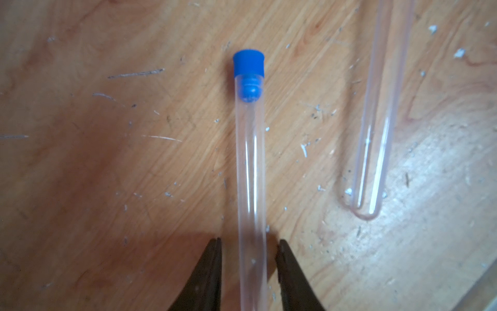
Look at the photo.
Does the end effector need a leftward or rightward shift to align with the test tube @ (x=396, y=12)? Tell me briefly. Right, as far as I can tell.
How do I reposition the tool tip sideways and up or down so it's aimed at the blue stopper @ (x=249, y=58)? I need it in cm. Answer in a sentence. That's 0 centimetres left and 9 centimetres up.
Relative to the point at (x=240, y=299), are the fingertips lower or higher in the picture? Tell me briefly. The fingertips are higher in the picture.
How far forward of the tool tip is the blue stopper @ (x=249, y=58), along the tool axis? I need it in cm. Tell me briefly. Around 3 centimetres forward.
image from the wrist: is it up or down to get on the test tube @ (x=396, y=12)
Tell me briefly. Up, in its own frame.
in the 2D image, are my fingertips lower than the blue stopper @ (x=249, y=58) Yes.
